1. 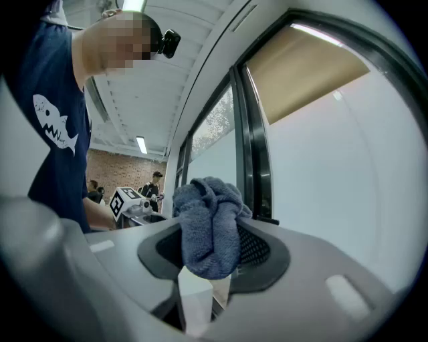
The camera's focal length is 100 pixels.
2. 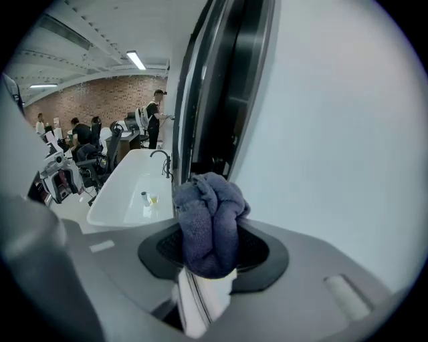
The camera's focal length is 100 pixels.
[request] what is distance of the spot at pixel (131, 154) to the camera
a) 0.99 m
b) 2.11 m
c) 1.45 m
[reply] c) 1.45 m
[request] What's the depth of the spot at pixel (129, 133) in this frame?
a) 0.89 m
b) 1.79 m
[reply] b) 1.79 m
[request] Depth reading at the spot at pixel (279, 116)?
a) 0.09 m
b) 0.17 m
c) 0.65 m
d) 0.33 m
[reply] a) 0.09 m
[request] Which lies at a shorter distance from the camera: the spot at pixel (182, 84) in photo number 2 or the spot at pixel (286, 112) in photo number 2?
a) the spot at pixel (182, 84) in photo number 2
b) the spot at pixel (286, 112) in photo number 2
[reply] b) the spot at pixel (286, 112) in photo number 2
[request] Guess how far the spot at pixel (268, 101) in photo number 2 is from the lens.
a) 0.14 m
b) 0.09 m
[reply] b) 0.09 m
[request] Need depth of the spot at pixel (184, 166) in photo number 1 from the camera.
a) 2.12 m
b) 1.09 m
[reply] a) 2.12 m
